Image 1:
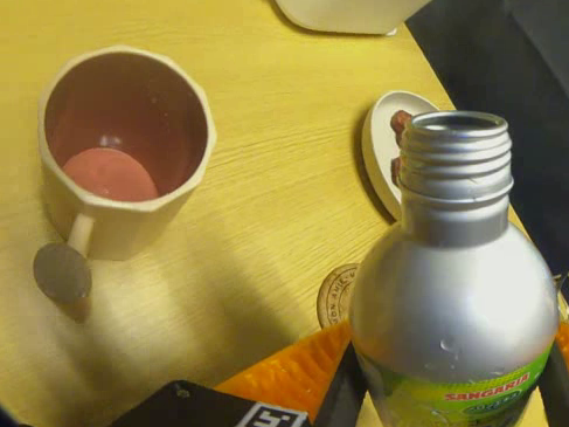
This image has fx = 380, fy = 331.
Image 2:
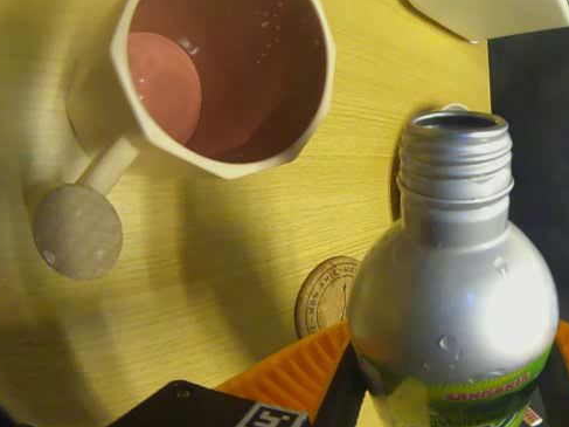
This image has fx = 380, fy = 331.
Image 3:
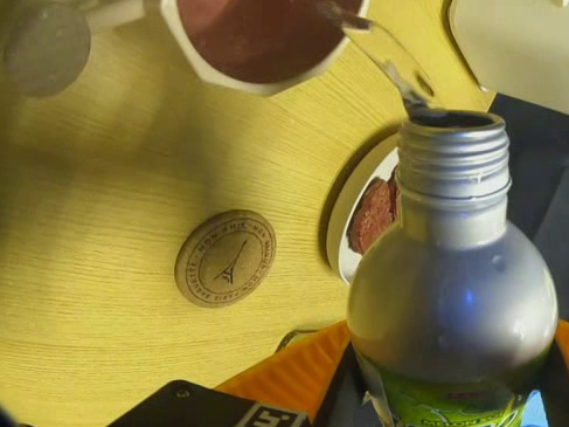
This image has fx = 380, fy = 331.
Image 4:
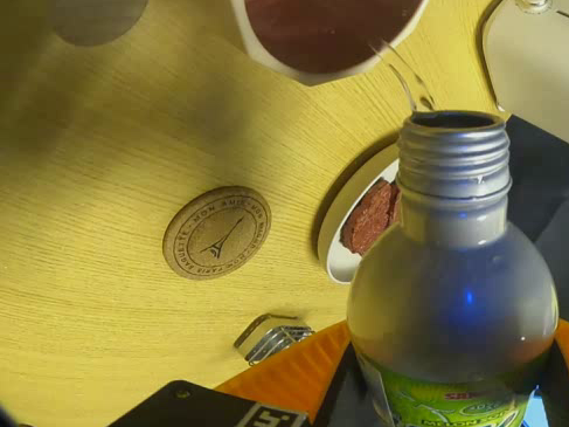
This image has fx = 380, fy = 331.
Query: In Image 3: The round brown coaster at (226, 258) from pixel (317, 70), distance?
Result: About 19.7cm.
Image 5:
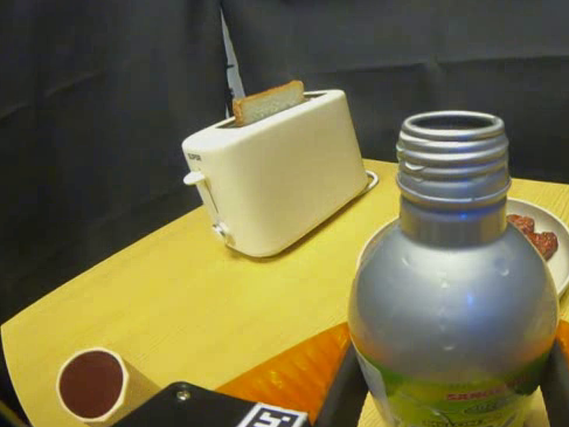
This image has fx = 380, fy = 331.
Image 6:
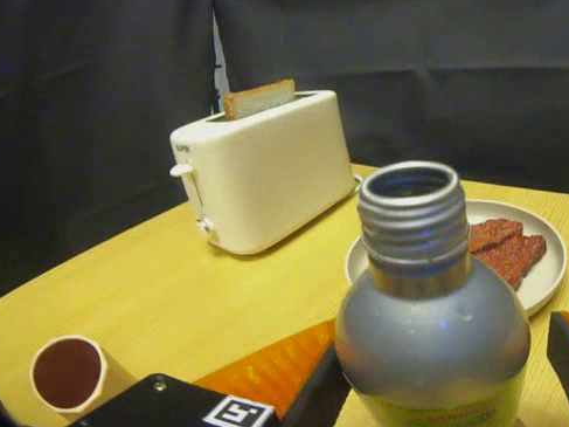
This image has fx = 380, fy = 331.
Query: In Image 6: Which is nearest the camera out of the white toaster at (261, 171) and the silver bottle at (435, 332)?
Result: The silver bottle.
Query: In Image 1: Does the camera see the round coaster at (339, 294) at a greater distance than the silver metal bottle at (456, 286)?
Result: Yes.
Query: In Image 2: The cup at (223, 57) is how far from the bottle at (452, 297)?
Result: About 14.9cm.
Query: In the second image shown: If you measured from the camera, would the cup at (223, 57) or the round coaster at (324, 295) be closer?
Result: The cup.
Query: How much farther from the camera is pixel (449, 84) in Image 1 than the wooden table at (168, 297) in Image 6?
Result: 17.6cm.
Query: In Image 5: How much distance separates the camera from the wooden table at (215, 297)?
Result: About 44.0cm.
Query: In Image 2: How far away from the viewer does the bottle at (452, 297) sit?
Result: About 8.3cm.
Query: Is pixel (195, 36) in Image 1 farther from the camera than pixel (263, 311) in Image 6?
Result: No.
